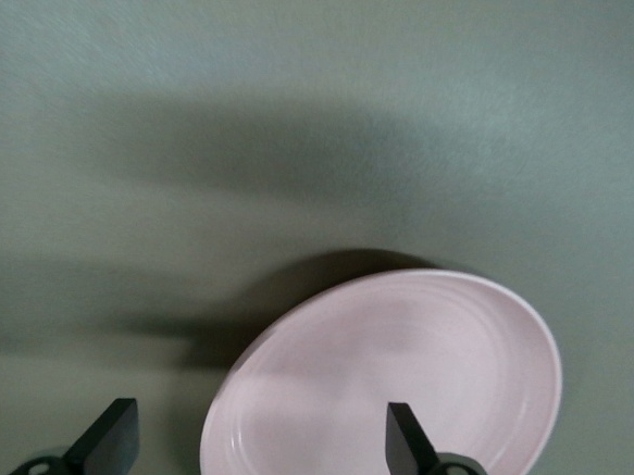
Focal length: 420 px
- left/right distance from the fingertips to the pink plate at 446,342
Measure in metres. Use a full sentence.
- Laterally, the pink plate at 446,342 lies away from the gripper tips by 0.097 m right.
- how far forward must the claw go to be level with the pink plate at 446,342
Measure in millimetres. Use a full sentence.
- The fingertips would draw even with the pink plate at 446,342 after a forward move of 71 mm.
